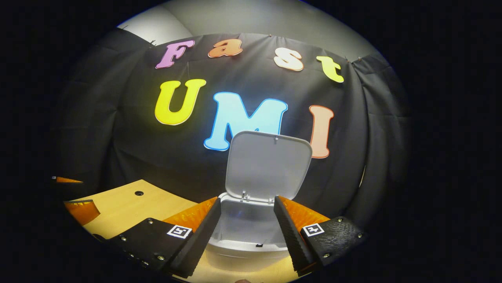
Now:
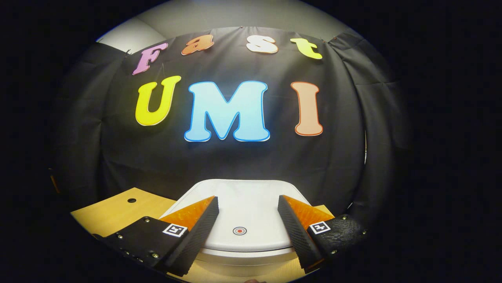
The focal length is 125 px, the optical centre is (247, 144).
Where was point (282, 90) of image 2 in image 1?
[301, 112]
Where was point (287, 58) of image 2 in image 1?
[310, 78]
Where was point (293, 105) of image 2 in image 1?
[307, 128]
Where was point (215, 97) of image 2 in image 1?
[238, 110]
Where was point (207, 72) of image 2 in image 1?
[233, 82]
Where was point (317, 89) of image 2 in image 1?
[332, 115]
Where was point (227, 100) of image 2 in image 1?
[249, 116]
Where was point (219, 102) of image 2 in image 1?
[241, 116]
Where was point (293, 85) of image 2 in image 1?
[311, 108]
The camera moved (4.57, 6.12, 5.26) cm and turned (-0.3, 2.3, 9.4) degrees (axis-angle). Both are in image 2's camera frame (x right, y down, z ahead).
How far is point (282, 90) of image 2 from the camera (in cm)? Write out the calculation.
In image 1: (301, 112)
Lens distortion: too large to triangulate
Depth by eye ≈ 49.6 cm
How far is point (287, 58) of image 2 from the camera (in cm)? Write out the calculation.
In image 1: (310, 78)
Lens distortion: too large to triangulate
Depth by eye ≈ 49.1 cm
